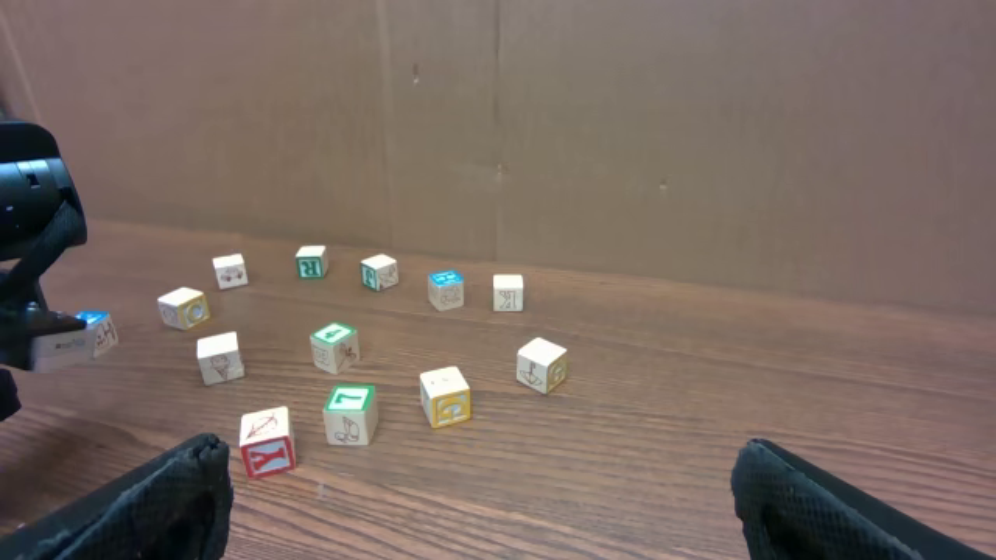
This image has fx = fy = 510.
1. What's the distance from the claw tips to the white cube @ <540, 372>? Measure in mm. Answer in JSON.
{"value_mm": 312}
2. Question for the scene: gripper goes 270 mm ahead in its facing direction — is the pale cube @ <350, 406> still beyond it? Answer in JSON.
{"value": false}
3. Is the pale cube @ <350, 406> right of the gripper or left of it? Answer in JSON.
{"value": "left"}
